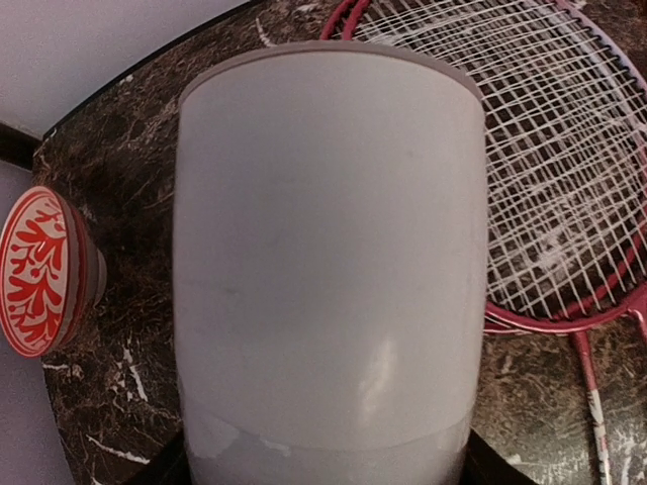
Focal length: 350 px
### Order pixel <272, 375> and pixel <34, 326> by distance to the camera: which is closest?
Pixel <272, 375>.

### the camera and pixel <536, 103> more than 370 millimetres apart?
Nope.

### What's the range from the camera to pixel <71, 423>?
218 millimetres.

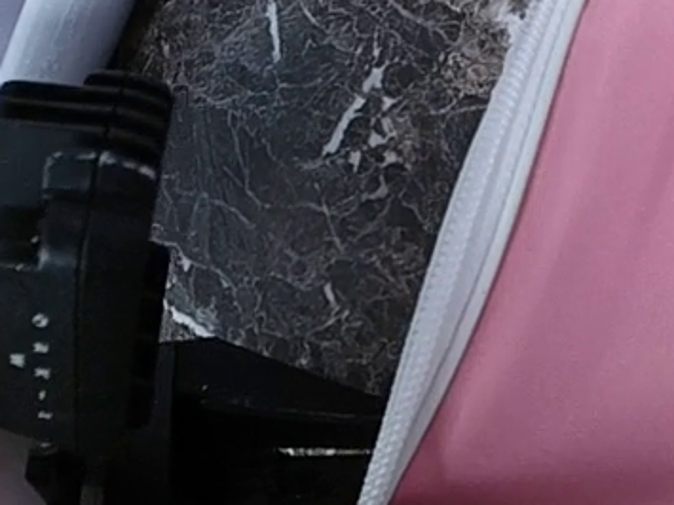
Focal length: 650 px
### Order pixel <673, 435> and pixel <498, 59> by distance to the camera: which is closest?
Pixel <673, 435>.

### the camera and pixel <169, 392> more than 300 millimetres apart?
Nope.

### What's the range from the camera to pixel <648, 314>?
137 millimetres.

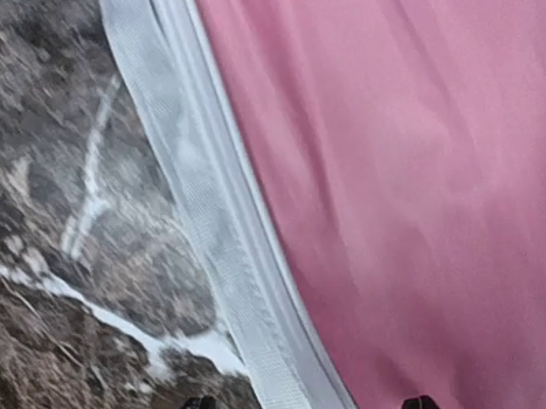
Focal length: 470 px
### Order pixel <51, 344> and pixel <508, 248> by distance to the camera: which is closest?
Pixel <508, 248>.

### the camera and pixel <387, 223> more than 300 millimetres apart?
Nope.

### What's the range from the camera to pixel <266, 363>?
150 millimetres.

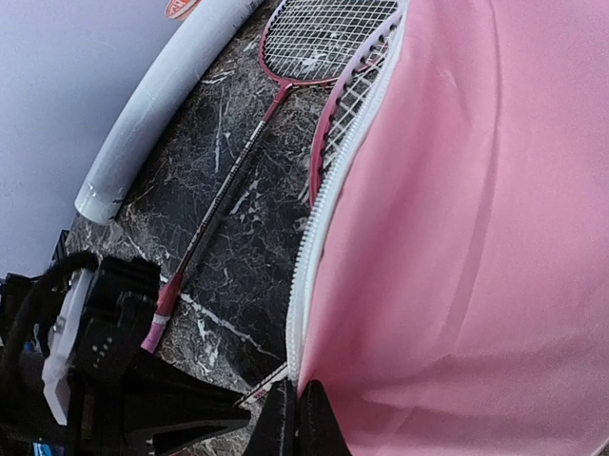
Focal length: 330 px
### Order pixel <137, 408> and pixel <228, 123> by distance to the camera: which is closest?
Pixel <137, 408>.

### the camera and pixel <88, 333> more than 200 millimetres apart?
Nope.

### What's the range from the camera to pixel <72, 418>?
114 millimetres.

